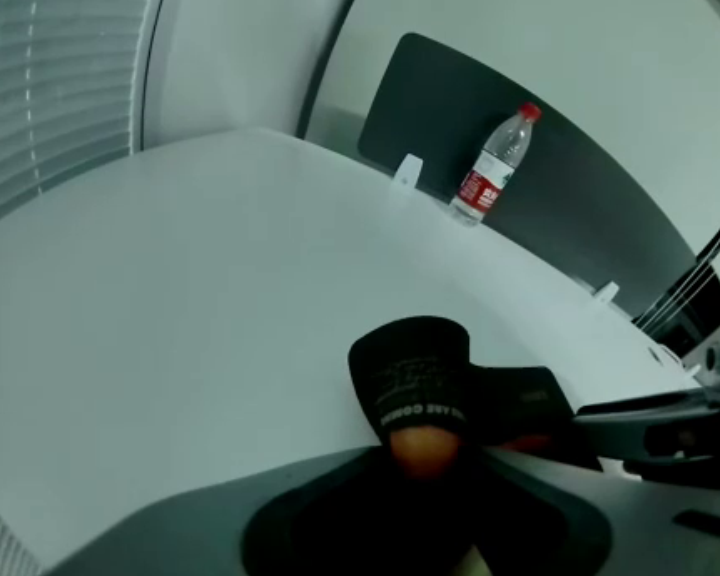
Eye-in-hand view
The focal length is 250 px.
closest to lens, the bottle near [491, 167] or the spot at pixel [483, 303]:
the spot at pixel [483, 303]
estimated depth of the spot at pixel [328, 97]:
56.7 centimeters
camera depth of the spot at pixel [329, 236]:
25.8 centimeters
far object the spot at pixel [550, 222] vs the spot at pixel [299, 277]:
the spot at pixel [550, 222]
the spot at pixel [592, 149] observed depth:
29.8 centimeters
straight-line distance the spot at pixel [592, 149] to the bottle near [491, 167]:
20.4 centimeters
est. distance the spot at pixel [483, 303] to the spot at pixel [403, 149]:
32.7 centimeters
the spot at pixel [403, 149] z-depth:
42.9 centimeters
